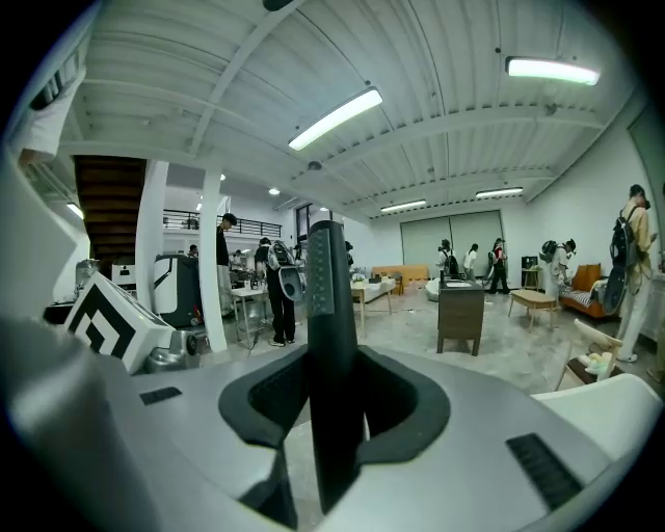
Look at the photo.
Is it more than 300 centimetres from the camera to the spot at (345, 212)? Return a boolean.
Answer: true
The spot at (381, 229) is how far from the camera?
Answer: Roughly 555.9 centimetres from the viewpoint.
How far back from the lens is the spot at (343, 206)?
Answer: Looks like 447.9 centimetres.
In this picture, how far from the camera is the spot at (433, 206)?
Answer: Around 451.7 centimetres.
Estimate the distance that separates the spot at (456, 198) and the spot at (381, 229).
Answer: About 268.0 centimetres apart.
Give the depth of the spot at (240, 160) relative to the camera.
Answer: Roughly 211.2 centimetres from the viewpoint.
